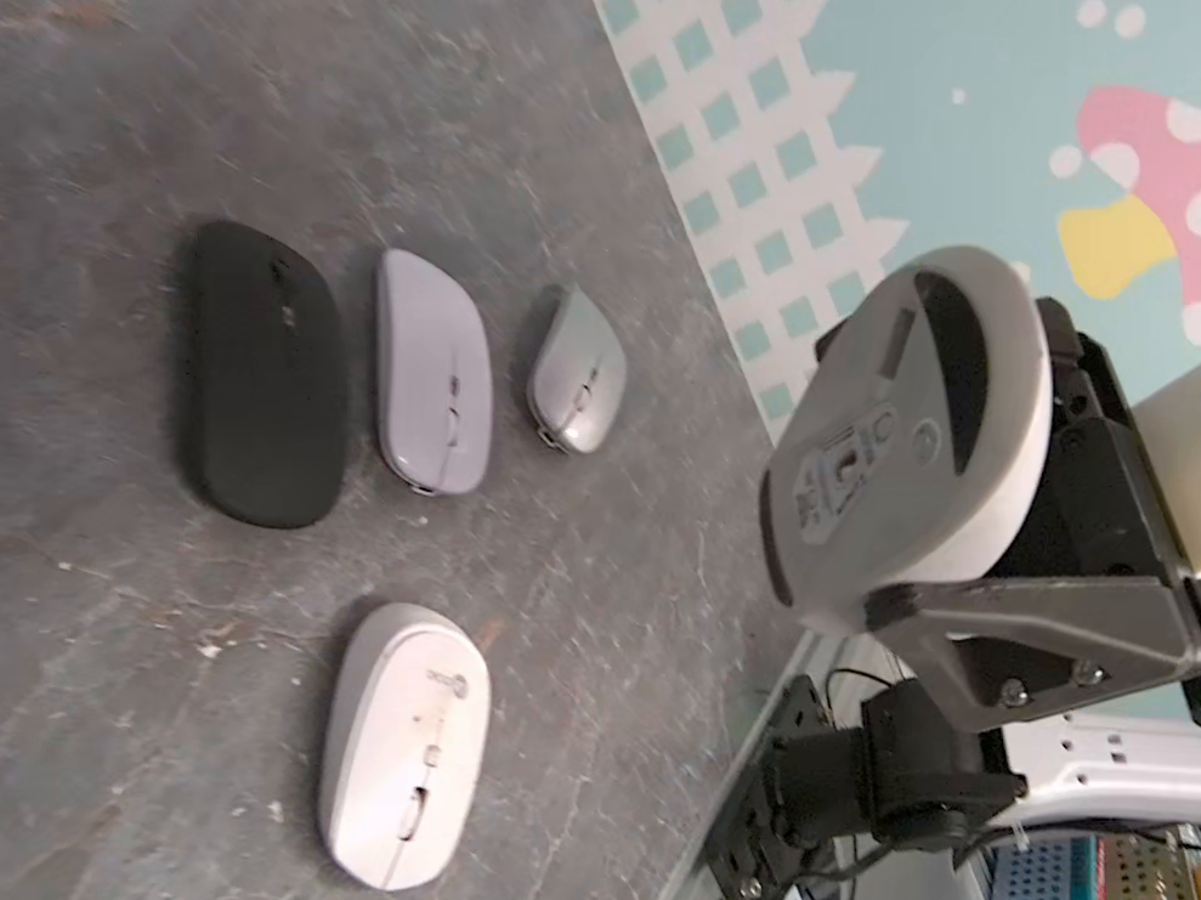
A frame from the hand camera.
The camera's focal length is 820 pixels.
(1) Planning a pinch grasp on the white mouse at pixel (411, 696): how wide is it?
Solution: 5.7 centimetres
(2) Quick question, how long is the black mouse at pixel (272, 362)?
Solution: 10.5 centimetres
(3) Tell me if the black mouse at pixel (272, 362) would slide into a 2 centimetres opening without touching the sides. (Y/N)
Solution: N
